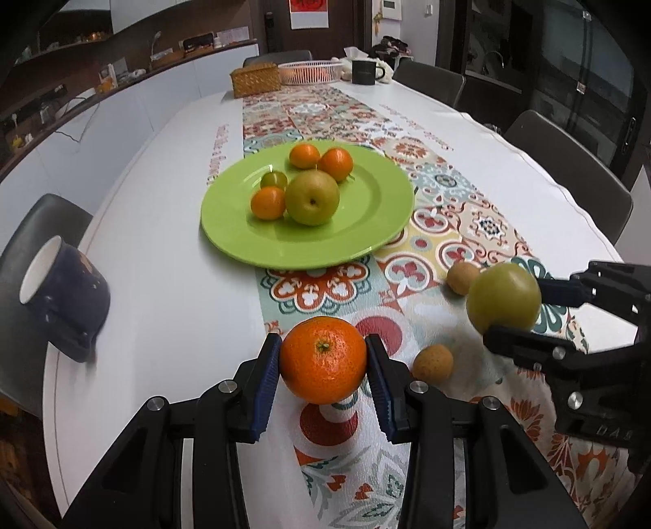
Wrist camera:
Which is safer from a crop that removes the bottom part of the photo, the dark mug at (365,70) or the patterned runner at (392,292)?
The dark mug.
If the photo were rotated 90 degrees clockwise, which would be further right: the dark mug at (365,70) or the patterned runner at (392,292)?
The dark mug.
